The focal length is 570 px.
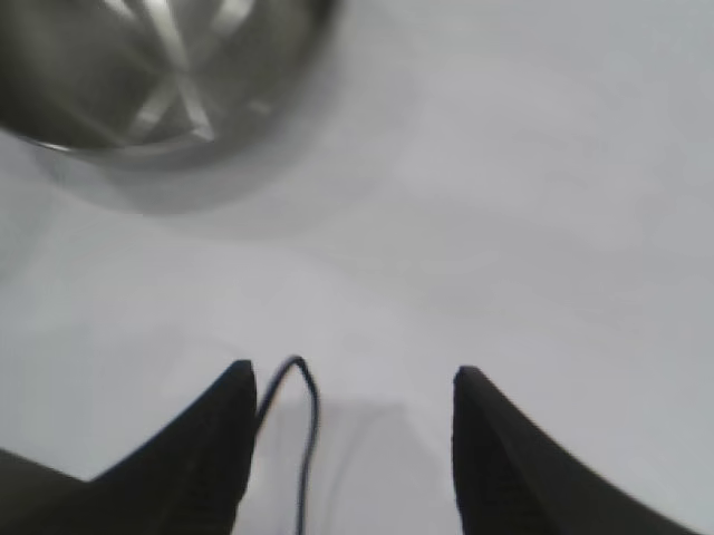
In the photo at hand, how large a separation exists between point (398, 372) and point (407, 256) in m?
0.064

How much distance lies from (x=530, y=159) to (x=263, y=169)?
157 mm

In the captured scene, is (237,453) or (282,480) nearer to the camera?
(237,453)

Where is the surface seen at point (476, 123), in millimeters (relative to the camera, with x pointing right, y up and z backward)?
(70, 80, -346)

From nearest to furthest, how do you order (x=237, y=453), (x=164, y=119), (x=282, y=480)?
(x=237, y=453) → (x=282, y=480) → (x=164, y=119)

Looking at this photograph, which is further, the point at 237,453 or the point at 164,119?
the point at 164,119

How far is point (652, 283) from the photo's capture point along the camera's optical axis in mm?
316

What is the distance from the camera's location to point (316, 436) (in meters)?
0.291

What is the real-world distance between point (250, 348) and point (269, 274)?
0.041 m

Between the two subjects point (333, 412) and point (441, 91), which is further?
point (441, 91)

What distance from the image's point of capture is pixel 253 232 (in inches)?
12.75

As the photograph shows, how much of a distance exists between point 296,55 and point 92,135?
13.0cm

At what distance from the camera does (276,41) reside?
0.357 meters

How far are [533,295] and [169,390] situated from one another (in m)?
0.200

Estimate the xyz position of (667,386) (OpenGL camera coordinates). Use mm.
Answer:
(160, -68, -301)

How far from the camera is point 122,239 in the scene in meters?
0.322

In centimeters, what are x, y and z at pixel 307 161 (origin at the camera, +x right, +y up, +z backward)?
(-3.2, 5.6, -33.8)

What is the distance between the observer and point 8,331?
0.305m

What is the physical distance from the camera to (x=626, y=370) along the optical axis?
0.303m

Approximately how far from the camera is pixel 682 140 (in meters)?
0.343

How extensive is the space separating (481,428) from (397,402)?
7.91 inches

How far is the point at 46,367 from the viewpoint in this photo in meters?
0.300

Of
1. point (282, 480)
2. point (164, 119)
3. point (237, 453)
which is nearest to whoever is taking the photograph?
point (237, 453)
